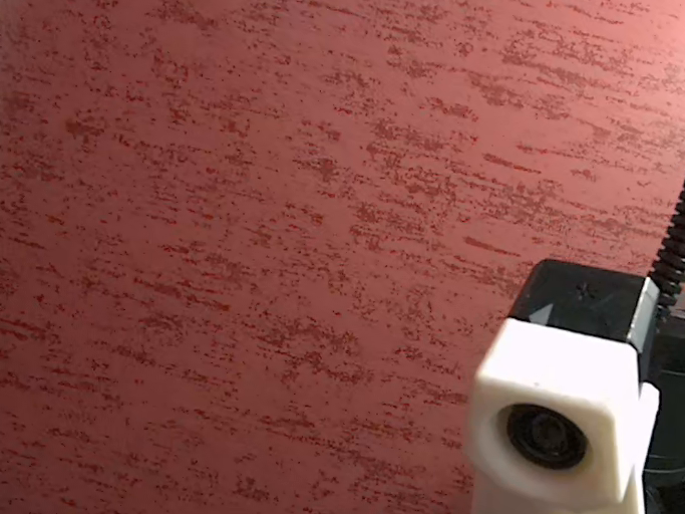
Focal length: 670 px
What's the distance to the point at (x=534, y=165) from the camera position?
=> 722 mm.
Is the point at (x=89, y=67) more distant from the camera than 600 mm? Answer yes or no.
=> Yes.
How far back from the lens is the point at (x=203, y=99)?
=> 808 mm.
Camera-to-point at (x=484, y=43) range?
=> 730 mm.
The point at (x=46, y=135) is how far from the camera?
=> 855 mm.
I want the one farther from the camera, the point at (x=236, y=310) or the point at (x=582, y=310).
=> The point at (x=236, y=310).
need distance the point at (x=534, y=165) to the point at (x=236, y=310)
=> 371 mm.
